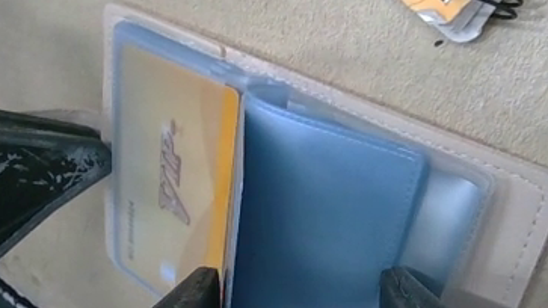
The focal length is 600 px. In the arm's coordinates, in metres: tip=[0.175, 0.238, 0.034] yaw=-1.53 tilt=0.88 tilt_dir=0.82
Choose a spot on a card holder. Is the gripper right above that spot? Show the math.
Card holder: pixel (332, 192)
Where the gripper would land: (334, 262)
Offset right in the picture: about 0.000 m
Offset up in the picture: about 0.020 m
Picture right, in the arm's axes = (cos(yaw), sin(yaw)) = (cos(-1.53), sin(-1.53)) = (0.041, -0.999)
Picture up, in the arm's axes = (-sin(yaw), cos(yaw)) = (0.999, 0.041)
Move = offset right * picture right + offset up * picture up = 0.000 * (0.041, -0.999) + 0.020 * (0.999, 0.041) = (0.020, 0.001) m
Target = tip + move = (0.175, 0.238) + (0.020, 0.001) = (0.195, 0.239) m
Length of the move = sqrt(0.020^2 + 0.001^2) = 0.02002 m
Lined up (within 0.02 m)? 0.02002 >= 0.02, so no
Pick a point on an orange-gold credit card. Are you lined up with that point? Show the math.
Orange-gold credit card: pixel (178, 118)
Where the gripper would land: (334, 262)
Offset right in the picture: about -0.059 m
Offset up in the picture: about 0.033 m
Picture right, in the arm's axes = (cos(yaw), sin(yaw)) = (cos(-1.53), sin(-1.53)) = (0.041, -0.999)
Picture up, in the arm's axes = (-sin(yaw), cos(yaw)) = (0.999, 0.041)
Move = offset right * picture right + offset up * picture up = -0.059 * (0.041, -0.999) + 0.033 * (0.999, 0.041) = (0.031, 0.060) m
Target = tip + move = (0.175, 0.238) + (0.031, 0.060) = (0.206, 0.298) m
Length of the move = sqrt(0.031^2 + 0.060^2) = 0.068 m
Lined up (within 0.02 m)? 0.068 >= 0.02, so no
